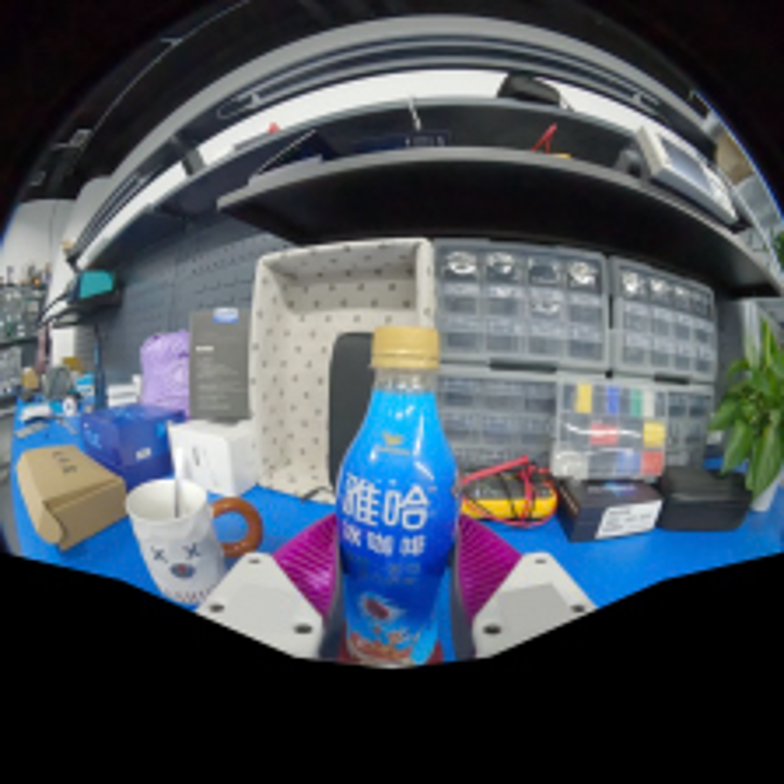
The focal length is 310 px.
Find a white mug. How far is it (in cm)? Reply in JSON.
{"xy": [183, 558], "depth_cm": 16.1}
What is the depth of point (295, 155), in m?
0.40
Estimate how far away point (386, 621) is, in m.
0.11
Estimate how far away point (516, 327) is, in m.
0.41
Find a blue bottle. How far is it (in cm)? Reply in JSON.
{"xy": [397, 488], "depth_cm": 10.1}
